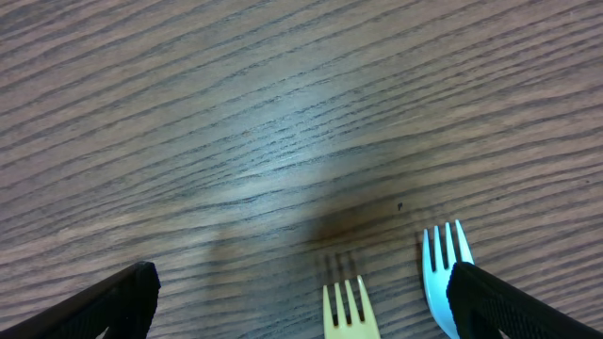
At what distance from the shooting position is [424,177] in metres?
0.15

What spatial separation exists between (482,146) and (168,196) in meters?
0.16

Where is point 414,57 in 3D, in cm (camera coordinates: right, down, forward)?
(5.7, -5.5, 15.1)

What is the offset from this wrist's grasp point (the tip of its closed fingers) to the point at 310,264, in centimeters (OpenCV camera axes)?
(0.6, 1.1, 5.2)

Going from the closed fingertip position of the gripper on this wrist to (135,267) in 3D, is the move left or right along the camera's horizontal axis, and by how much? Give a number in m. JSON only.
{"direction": "left", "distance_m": 0.046}

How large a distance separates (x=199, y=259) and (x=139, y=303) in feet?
0.21

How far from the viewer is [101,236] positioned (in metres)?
0.15

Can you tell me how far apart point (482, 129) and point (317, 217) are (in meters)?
0.09

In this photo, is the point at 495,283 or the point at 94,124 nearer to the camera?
the point at 495,283

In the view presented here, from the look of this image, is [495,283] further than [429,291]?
No

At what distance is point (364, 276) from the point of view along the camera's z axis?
14.6 centimetres

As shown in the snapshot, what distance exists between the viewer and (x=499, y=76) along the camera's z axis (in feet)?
0.49

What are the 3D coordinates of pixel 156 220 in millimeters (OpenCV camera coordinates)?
(-70, 26, 151)

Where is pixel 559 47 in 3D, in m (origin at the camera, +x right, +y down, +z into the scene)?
(0.128, -0.060, 0.149)

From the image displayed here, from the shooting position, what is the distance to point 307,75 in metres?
0.15

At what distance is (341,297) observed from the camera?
145mm

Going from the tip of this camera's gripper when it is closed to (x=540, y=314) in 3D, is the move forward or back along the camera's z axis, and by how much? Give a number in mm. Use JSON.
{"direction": "back", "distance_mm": 33}

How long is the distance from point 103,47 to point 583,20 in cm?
24.2

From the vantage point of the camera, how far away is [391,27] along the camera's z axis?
0.15 metres

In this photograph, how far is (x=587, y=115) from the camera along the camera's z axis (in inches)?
5.79

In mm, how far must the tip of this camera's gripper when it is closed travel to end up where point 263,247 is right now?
56

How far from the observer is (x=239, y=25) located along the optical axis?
0.15 m

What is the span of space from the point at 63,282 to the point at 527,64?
25.4cm

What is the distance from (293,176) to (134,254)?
8.8 cm

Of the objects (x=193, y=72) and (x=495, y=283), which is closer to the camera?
(x=495, y=283)
